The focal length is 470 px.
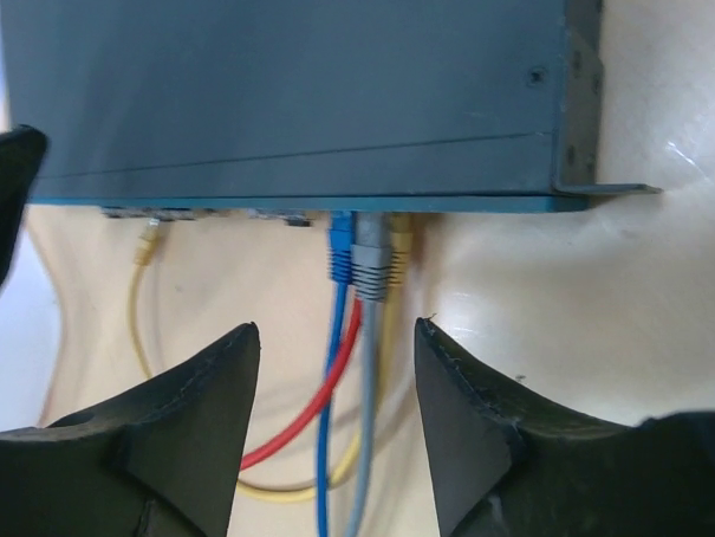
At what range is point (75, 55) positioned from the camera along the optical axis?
28.5 cm

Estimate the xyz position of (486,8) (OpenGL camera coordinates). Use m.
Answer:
(0.035, 0.071, -0.128)

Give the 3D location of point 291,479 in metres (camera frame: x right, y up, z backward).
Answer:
(-0.037, -0.119, -0.260)

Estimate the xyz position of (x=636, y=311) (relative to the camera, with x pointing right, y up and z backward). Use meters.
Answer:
(0.089, -0.014, -0.149)

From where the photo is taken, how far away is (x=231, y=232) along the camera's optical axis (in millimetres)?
277

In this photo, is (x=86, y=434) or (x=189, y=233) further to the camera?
(x=189, y=233)

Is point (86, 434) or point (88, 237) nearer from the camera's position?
point (86, 434)

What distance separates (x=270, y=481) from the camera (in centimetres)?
27.3

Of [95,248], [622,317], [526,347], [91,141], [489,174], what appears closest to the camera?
[489,174]

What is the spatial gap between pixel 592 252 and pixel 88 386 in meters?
0.447

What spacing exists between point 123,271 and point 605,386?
1.126ft

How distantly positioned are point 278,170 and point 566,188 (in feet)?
0.351

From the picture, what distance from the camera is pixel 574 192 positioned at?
0.392 ft

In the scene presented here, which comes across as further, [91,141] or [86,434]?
[91,141]

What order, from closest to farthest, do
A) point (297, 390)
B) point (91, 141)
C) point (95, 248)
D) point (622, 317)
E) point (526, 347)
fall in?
point (622, 317), point (526, 347), point (297, 390), point (91, 141), point (95, 248)

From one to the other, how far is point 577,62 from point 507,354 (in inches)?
4.02

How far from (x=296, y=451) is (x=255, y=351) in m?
0.134

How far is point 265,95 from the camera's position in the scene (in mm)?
183

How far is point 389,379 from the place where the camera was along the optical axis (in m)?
0.213

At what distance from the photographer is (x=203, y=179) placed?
0.701 feet

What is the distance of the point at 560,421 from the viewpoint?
0.235 ft

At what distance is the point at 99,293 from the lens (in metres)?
0.398

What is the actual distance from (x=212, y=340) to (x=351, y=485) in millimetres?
129
